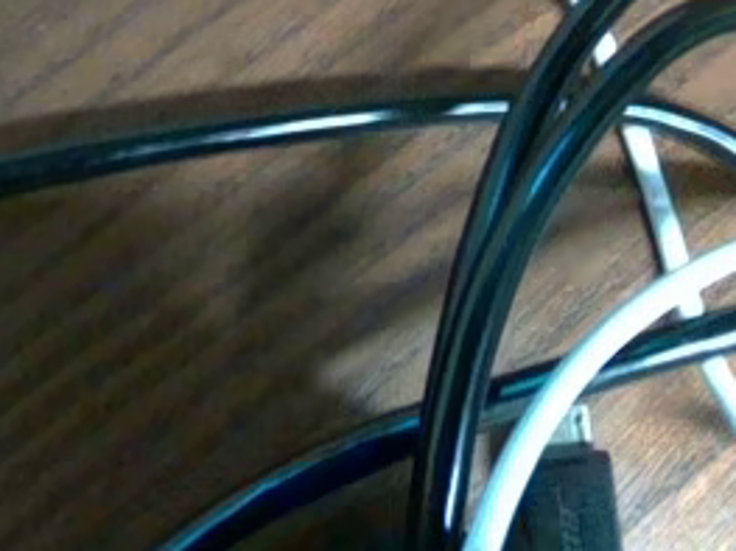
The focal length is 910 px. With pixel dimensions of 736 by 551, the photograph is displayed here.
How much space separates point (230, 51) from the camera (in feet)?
0.339

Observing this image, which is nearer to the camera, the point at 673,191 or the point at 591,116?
the point at 591,116

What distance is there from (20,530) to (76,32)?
52mm

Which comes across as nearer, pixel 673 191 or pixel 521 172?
pixel 521 172

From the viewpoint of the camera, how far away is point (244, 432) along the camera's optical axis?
10.0 cm

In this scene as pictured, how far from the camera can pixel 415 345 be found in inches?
4.13

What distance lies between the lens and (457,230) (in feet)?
0.352

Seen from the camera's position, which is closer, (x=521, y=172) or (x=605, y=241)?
(x=521, y=172)

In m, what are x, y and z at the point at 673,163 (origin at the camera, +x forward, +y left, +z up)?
(0.113, -0.039, 0.014)

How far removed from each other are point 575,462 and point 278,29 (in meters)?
0.059

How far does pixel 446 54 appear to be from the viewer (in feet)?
0.358

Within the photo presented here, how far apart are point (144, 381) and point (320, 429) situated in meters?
0.020

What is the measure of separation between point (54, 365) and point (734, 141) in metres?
0.084

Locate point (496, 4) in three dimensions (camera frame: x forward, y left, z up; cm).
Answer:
(11.1, -1.6, 3.4)

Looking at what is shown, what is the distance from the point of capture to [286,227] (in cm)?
10.3

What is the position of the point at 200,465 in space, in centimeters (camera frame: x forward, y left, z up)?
(9.8, 1.8, -2.0)

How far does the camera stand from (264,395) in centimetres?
10.1

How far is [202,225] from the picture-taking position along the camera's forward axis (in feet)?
0.331

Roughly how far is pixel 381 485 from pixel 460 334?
0.025m

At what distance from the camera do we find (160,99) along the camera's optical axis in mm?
101

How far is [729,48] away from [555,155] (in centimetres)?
4.4
